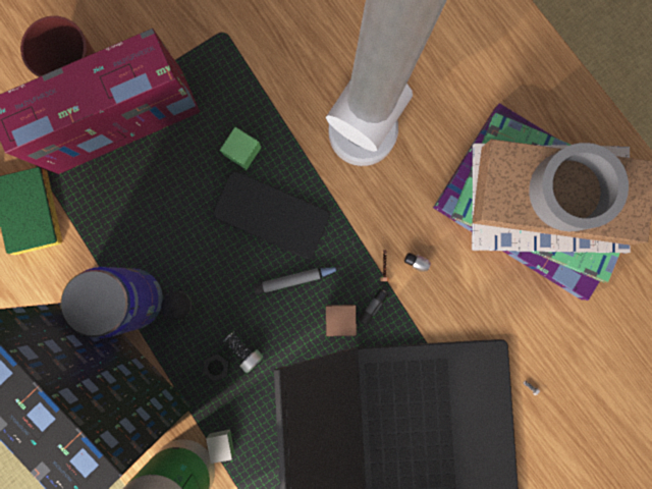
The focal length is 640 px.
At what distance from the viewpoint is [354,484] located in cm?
82.0

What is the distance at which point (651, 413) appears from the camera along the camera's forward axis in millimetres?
867

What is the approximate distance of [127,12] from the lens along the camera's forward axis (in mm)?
893

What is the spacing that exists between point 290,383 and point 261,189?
0.284m

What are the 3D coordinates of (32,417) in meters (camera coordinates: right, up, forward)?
(-0.261, -0.153, 0.568)

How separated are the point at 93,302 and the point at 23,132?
0.210 metres

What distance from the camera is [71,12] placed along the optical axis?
2.930 feet

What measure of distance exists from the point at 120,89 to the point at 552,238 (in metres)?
0.565

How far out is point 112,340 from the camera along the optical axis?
0.815 m

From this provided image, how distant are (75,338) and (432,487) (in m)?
0.492

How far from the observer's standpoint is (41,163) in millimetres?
813

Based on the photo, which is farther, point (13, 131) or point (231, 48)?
point (231, 48)

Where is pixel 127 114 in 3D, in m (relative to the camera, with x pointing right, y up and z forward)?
(-0.241, 0.158, 0.779)

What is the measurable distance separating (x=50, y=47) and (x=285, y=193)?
0.356 metres

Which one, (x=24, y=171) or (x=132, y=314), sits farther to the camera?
(x=24, y=171)

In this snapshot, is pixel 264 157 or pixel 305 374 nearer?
pixel 305 374

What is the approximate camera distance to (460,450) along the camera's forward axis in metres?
0.852

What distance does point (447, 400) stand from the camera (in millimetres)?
855

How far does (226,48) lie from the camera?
0.891 meters

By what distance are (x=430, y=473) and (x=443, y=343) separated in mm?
171

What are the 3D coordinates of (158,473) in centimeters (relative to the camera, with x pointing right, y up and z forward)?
(-18.7, -25.6, 71.6)
